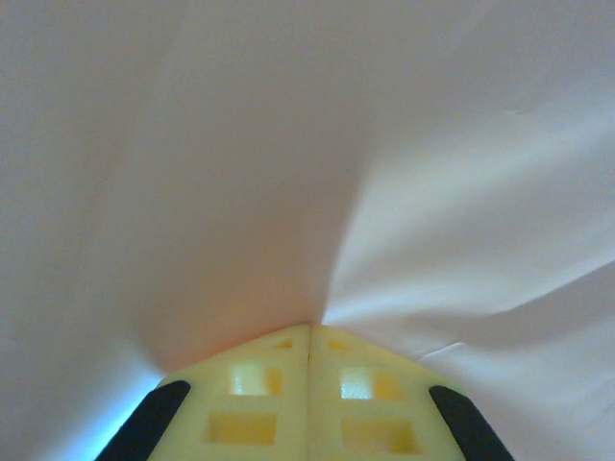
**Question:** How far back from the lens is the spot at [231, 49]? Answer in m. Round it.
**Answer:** about 0.06 metres

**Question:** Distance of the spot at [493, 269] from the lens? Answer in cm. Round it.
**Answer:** about 10 centimetres

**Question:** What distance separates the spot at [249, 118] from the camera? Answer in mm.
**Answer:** about 69 millimetres

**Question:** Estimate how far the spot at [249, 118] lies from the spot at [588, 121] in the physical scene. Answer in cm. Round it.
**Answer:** about 9 centimetres

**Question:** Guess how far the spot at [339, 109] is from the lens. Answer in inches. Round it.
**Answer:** about 3 inches

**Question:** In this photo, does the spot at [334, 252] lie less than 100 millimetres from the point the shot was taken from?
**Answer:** yes

